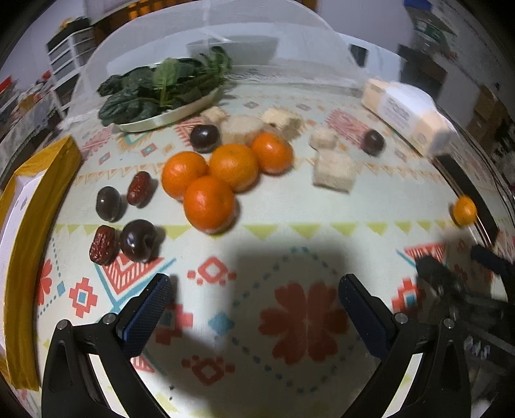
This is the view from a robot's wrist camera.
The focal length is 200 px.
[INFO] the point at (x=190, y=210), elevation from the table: 2.7 cm
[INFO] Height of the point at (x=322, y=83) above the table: 1.6 cm
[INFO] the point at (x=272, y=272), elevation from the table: 0.0 cm
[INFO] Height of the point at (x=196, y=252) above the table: 0.0 cm
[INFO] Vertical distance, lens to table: 11.8 cm
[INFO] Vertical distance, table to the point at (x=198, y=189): 3.4 cm
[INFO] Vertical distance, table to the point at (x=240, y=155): 2.9 cm
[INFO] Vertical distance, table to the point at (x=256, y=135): 2.6 cm
